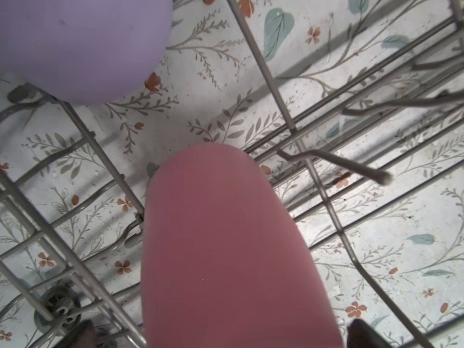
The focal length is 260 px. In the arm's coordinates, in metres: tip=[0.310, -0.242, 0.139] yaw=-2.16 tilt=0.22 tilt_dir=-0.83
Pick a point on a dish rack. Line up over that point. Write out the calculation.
Dish rack: at (281, 143)
Going straight down, the gripper lands at: (213, 212)
Error right in the image ≈ 0.051 m
Error up in the image ≈ 0.052 m
Image right, in the arm's axes = (cos(yaw), sin(yaw)) = (cos(-2.16), sin(-2.16)) = (-0.556, -0.831)
Image up, in the arm's axes = (-sin(yaw), cos(yaw)) = (0.831, -0.556)
Move = error right × image right + error up × image up = 0.051 × (-0.556, -0.831) + 0.052 × (0.831, -0.556) = (0.015, -0.071) m
Target = tip + move = (0.310, -0.242) + (0.015, -0.071) = (0.325, -0.313) m
Length of the move = √(0.015² + (-0.071)²) = 0.073 m
Lined up before moving (within 0.02 m)? 0.073 ≥ 0.02, so no
